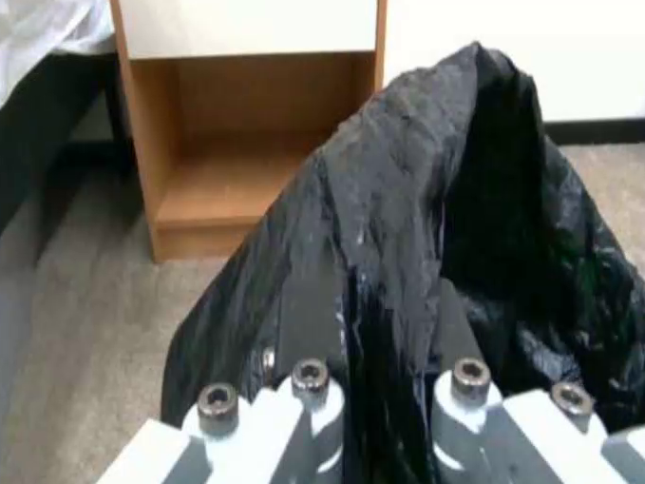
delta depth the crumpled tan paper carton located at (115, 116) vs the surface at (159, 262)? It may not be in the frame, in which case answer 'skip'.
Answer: skip
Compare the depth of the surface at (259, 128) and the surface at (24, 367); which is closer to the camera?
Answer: the surface at (24, 367)
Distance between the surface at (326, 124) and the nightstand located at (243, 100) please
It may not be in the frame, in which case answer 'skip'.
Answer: 19.1 centimeters
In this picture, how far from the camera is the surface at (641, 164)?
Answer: 108.8 centimeters
